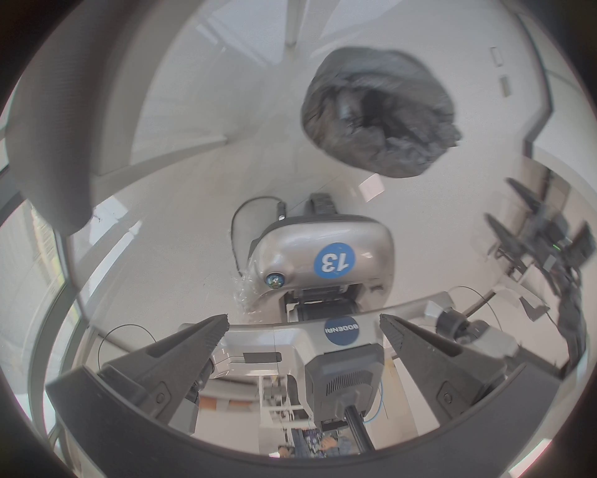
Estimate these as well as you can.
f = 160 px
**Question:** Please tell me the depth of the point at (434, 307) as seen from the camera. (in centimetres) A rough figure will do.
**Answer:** 34 centimetres

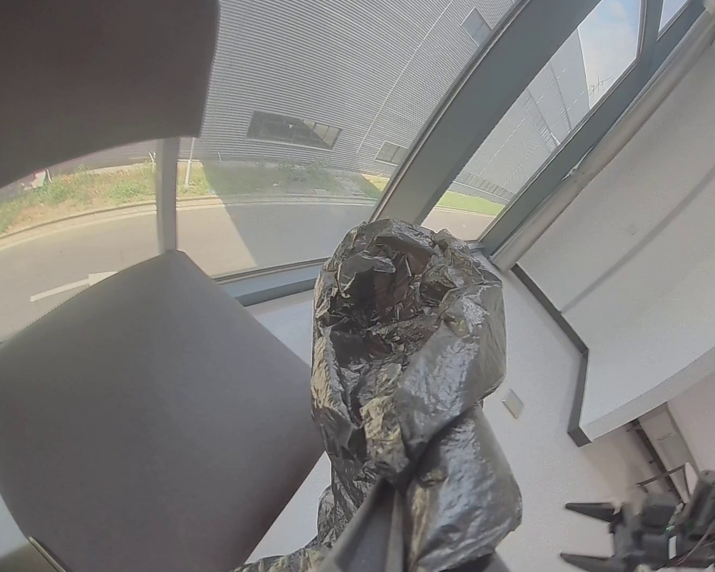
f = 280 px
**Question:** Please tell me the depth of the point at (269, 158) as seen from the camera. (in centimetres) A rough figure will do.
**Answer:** 67 centimetres

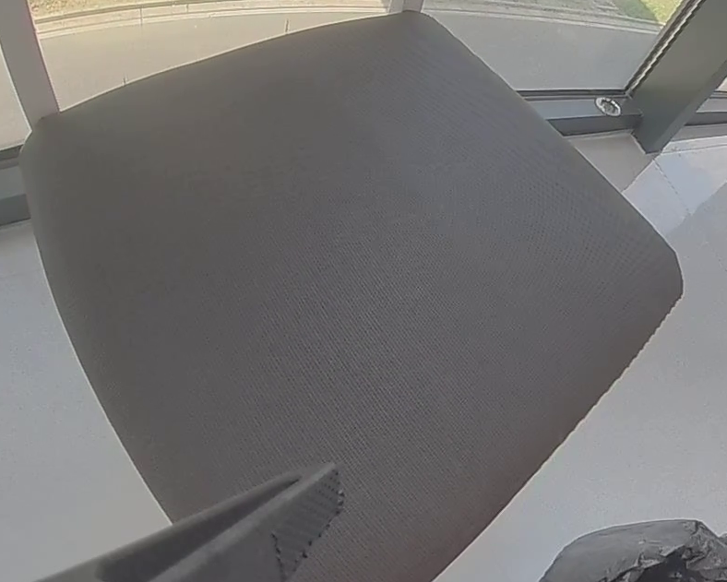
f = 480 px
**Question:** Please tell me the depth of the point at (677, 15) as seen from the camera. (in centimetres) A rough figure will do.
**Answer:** 79 centimetres

